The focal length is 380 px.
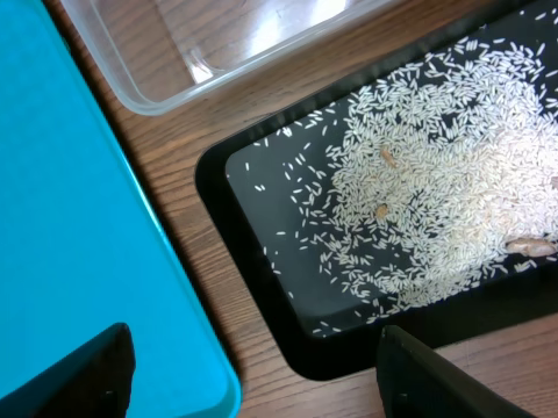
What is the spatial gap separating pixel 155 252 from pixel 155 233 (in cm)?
1.7

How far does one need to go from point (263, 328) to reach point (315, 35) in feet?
0.750

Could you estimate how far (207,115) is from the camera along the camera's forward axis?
27.9 cm

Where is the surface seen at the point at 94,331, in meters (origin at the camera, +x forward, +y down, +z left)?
(0.336, 0.113, 0.170)

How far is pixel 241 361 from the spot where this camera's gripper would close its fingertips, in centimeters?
25.4

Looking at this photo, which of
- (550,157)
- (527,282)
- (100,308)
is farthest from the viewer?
(100,308)

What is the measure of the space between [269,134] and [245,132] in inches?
0.68

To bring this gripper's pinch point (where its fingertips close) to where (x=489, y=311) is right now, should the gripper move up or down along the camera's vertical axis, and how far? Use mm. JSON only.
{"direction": "down", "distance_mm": 39}

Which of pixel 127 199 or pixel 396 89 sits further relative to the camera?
pixel 127 199

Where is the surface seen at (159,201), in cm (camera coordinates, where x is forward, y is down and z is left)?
(30.0, -0.6, 9.7)

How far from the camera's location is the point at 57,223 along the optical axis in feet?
1.029

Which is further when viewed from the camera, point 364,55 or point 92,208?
point 92,208

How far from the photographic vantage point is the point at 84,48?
10.94 inches

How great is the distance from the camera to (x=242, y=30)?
26.1 cm

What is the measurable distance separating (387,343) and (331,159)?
19.5 cm

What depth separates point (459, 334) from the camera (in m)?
0.277

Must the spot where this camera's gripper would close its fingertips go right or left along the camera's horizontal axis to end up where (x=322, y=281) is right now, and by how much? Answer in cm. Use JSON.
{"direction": "right", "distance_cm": 4.0}

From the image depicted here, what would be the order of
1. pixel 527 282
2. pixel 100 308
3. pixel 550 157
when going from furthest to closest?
pixel 100 308, pixel 527 282, pixel 550 157

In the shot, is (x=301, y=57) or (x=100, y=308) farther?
(x=100, y=308)

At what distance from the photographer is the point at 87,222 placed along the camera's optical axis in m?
0.310

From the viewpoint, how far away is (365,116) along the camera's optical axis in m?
0.263

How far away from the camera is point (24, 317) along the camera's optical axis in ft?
1.125

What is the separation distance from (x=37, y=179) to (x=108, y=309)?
0.422ft

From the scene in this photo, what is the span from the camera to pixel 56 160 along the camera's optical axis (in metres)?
0.300

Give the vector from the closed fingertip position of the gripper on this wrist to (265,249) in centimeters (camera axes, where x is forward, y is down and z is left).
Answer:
(20.1, -0.3, 0.4)

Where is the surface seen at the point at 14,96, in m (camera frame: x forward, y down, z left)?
(0.290, -0.091, 0.215)

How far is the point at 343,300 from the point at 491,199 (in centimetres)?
12.7
